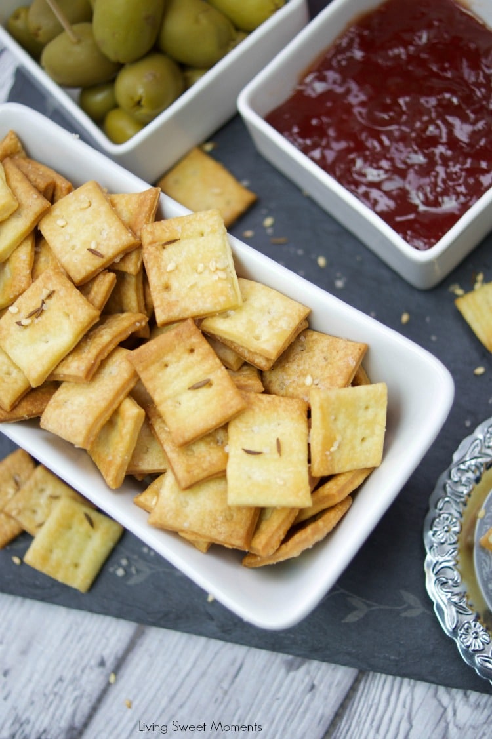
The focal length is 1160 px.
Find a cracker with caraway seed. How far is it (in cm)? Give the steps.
Pixel: (187, 382)
Edges: (161, 335), (214, 428)
Apparent size = √((214 - 161)² + (428 - 335)²) = 107 px
True size ≈ 2.9 cm
Depth = focal length × true size / apparent size = 1160 × 2.9 / 107 = 31.4 cm
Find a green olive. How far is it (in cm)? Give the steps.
Pixel: (77, 59)
Edges: (44, 48), (116, 71)
Apparent size = √((116 - 44)² + (71 - 48)²) = 76 px
True size ≈ 2.5 cm
Depth = focal length × true size / apparent size = 1160 × 2.5 / 76 = 38.2 cm
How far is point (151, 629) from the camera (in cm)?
38.4
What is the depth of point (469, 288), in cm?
37.8
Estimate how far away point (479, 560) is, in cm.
35.6
